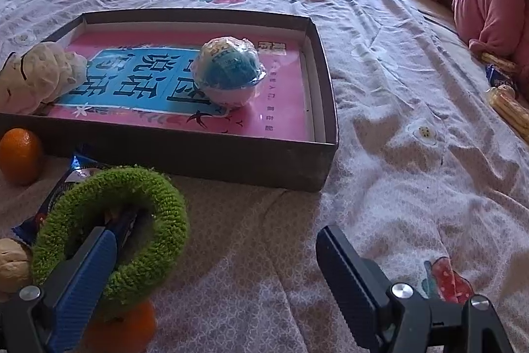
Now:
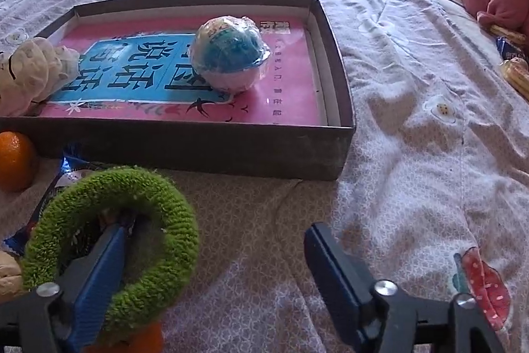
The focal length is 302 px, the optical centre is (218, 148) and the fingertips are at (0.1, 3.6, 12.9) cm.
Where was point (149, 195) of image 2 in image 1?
[144, 188]
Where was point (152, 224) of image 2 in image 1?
[147, 215]
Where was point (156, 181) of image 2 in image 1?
[152, 177]
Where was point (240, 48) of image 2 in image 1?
[239, 68]
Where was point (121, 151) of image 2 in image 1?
[126, 154]
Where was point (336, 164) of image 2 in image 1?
[319, 176]
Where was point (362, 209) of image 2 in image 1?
[340, 216]
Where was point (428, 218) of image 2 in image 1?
[402, 229]
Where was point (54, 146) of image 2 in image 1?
[61, 145]
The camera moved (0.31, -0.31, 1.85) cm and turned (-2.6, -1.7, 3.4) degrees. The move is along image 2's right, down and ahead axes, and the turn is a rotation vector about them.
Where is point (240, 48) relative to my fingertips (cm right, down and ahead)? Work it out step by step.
Match in image 1: (239, 68)
Lens distortion: small
Without the rotation = (239, 68) rotated by (2.6, 1.7, -3.4) degrees = (243, 52)
Parallax in y = 52 - 48 = 4 px, too small to triangulate
Depth by eye ≈ 17.4 cm
Right of the camera ≈ 1.4 cm
Down from the camera ≈ -6.0 cm
From the fingertips = (right, down, depth) - fingertips = (1.4, -6.0, 17.4) - (0.1, 3.6, 12.9) = (1.3, -9.6, 4.5) cm
Between the fingers? no
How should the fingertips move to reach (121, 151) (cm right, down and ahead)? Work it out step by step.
Match in image 1: (126, 154)
Lens distortion: small
Without the rotation = (126, 154) rotated by (2.6, 1.7, -3.4) degrees = (136, 145)
Parallax in x = 136 - 121 = 15 px
Pixels from centre = 136 - 218 = -82 px
Depth = (focal length × move right - pixels from centre × move ahead) / parallax = (302 × 0.31 - (-82) × 1.85) / 15 = (93.62 - (-151.7)) / 15 = 245.32 / 15 = 16.4 cm
Right of the camera = (x - centre x) × depth / focal length = (121 - 218) × 16.4 / 302 = -5.3 cm
Down from the camera = (y - centre y) × depth / focal length = (151 - 148) × 16.4 / 302 = 0.2 cm
From the fingertips = (right, down, depth) - fingertips = (-5.3, 0.2, 16.4) - (0.1, 3.6, 12.9) = (-5.4, -3.4, 3.5) cm
Between the fingers? no
